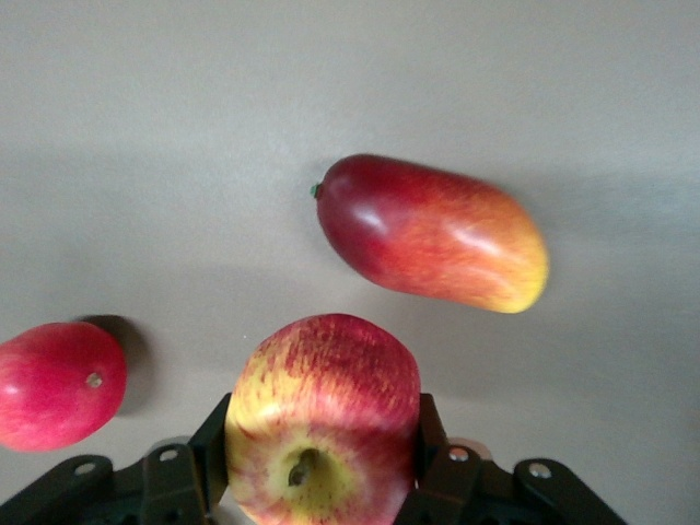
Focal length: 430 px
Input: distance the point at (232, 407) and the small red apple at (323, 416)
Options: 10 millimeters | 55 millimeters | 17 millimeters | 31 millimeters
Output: 31 millimeters
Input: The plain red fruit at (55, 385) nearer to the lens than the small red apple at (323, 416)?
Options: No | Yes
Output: No
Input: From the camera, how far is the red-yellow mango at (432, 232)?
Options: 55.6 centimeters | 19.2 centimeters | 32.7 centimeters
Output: 19.2 centimeters
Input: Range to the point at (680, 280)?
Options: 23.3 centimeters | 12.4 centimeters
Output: 23.3 centimeters
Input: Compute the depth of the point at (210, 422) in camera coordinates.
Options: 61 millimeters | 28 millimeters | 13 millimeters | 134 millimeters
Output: 134 millimeters
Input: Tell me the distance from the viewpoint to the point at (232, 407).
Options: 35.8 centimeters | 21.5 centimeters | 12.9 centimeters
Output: 12.9 centimeters
